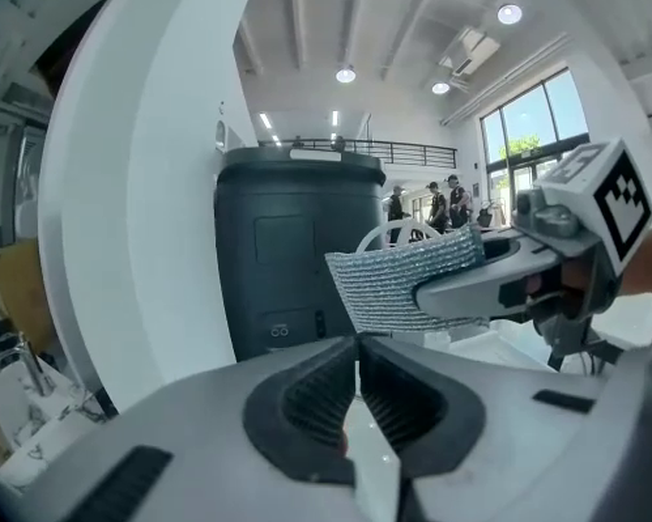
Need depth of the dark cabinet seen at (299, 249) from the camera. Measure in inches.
21.3 in
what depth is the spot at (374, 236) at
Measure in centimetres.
37.9 cm
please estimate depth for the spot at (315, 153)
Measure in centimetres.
45.2 cm
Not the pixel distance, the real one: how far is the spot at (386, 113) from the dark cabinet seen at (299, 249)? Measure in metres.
6.526 m
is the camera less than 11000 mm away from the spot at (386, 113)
yes
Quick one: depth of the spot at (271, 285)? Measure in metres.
0.543 m
